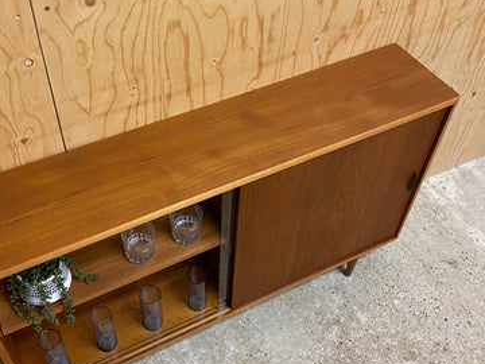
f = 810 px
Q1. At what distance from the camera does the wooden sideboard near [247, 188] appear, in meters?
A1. 1.936

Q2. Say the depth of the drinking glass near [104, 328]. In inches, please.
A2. 85.6

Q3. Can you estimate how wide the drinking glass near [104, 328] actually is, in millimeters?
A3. 53

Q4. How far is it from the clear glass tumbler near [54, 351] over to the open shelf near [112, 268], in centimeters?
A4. 27.6

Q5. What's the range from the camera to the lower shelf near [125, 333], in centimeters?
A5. 227.0

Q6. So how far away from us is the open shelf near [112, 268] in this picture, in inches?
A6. 81.7

